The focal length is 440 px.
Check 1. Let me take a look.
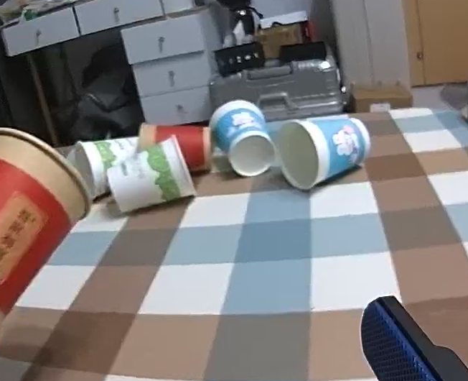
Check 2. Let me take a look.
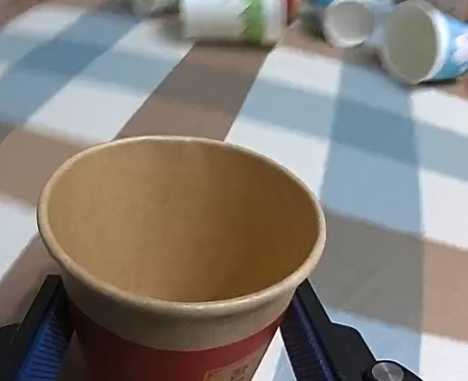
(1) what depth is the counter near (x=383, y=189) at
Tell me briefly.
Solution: 0.257m or so.
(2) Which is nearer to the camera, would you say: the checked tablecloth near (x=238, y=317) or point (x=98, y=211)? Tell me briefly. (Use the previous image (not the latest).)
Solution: The checked tablecloth near (x=238, y=317) is closer to the camera.
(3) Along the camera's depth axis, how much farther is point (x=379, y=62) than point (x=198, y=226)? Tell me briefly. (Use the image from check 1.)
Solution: That's about 1.220m.
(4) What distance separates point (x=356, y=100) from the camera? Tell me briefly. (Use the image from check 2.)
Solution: That's 0.331m.
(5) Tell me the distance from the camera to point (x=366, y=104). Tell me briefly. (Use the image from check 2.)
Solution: 0.328m.
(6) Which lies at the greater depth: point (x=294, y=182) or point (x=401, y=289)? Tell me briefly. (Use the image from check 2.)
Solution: Farther: point (x=401, y=289)
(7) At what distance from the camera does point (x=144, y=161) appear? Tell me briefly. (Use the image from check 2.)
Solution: Maybe 0.133m.
